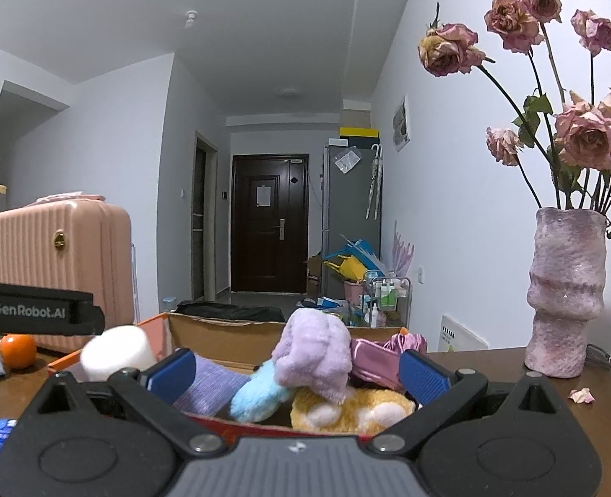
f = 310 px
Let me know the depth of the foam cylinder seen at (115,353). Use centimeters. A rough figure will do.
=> 19 cm
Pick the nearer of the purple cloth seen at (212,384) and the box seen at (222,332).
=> The purple cloth
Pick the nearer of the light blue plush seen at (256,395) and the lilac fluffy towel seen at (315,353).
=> The lilac fluffy towel
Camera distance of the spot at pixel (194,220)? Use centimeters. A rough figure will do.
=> 360 cm
